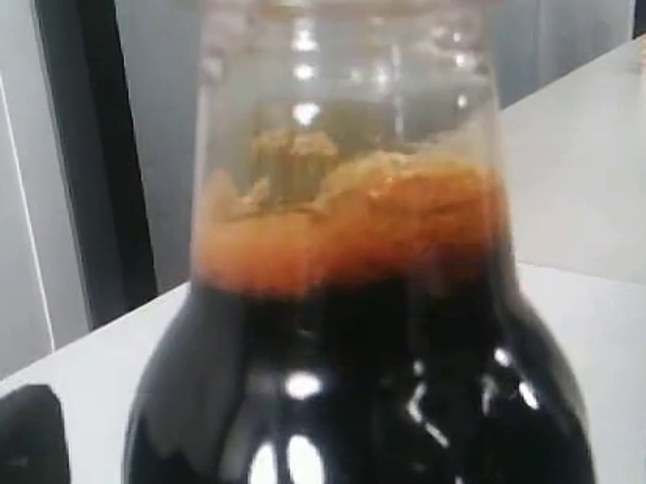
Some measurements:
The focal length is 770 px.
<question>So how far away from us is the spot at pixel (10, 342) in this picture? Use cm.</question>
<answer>94.1 centimetres</answer>
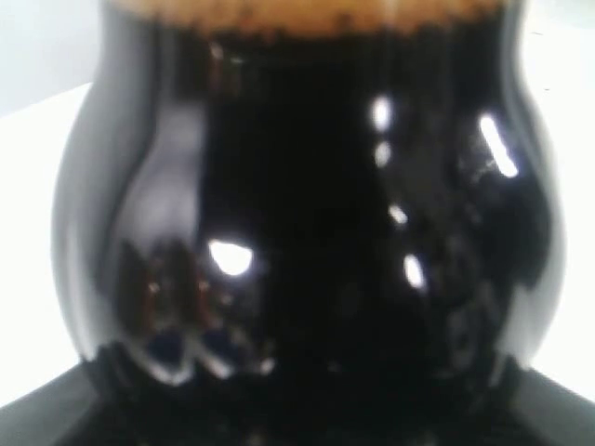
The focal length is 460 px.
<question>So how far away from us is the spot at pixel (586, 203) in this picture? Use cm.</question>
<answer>31.4 centimetres</answer>
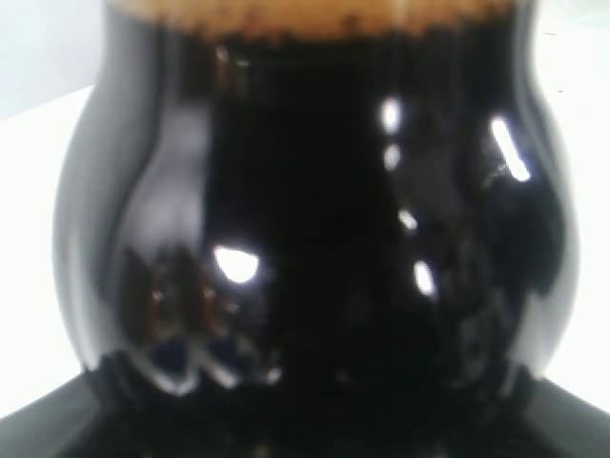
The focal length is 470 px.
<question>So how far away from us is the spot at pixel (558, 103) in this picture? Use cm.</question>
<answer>43.2 centimetres</answer>
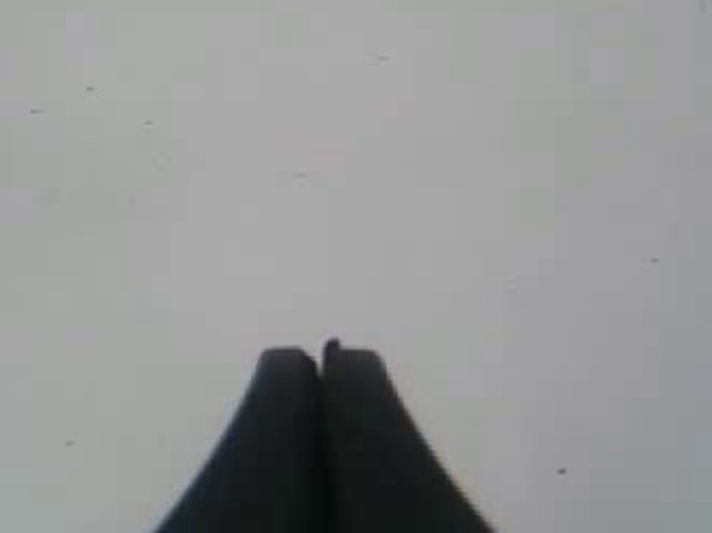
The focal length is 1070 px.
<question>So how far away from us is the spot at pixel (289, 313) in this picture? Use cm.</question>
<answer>29.4 centimetres</answer>
